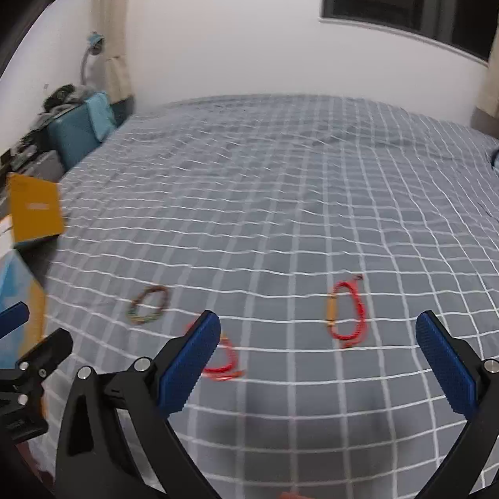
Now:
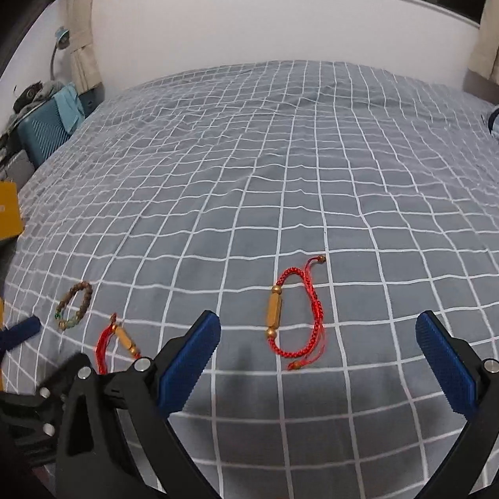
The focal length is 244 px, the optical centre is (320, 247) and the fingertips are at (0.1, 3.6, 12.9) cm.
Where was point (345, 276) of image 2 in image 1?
[377, 288]
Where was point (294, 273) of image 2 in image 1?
[344, 285]
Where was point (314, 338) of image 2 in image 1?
[358, 328]
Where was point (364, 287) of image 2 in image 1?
[390, 295]
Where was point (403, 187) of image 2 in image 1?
[416, 223]
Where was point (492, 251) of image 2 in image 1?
[481, 274]
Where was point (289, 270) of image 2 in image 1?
[341, 284]
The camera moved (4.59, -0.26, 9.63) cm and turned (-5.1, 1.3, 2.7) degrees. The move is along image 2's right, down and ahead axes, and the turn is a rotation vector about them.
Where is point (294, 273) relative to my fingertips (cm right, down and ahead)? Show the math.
In image 1: (344, 285)
Lens distortion: small
Without the rotation = (344, 285) rotated by (5.1, -1.3, -2.7) degrees = (339, 262)
Disparity in x = 339 - 294 = 45 px
Pixels from centre = 339 - 320 = 19 px
Depth = (focal length * move right - pixels from centre * move ahead) / disparity = (244 * 4.59 - 19 * 9.63) / 45 = (1119.96 - 182.97) / 45 = 936.99 / 45 = 20.8 cm
Right of the camera = (x - centre x) * depth / focal length = (294 - 320) * 20.8 / 244 = -2.2 cm
Down from the camera = (y - centre y) * depth / focal length = (273 - 247) * 20.8 / 244 = 2.2 cm
From the fingertips = (right, down, depth) - fingertips = (-2.2, 2.2, 20.8) - (0.1, 3.6, 12.9) = (-2.3, -1.4, 7.9) cm
Would the fingertips close on that exact spot? no
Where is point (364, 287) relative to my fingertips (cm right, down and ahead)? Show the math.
In image 1: (390, 295)
Lens distortion: too large to triangulate
Estimated depth: about 20.9 cm
Right of the camera = (x - centre x) * depth / focal length = (364 - 320) * 20.9 / 244 = 3.8 cm
Down from the camera = (y - centre y) * depth / focal length = (287 - 247) * 20.9 / 244 = 3.4 cm
From the fingertips = (right, down, depth) - fingertips = (3.8, 3.4, 20.9) - (0.1, 3.6, 12.9) = (3.7, -0.2, 8.0) cm
Would the fingertips close on that exact spot? no
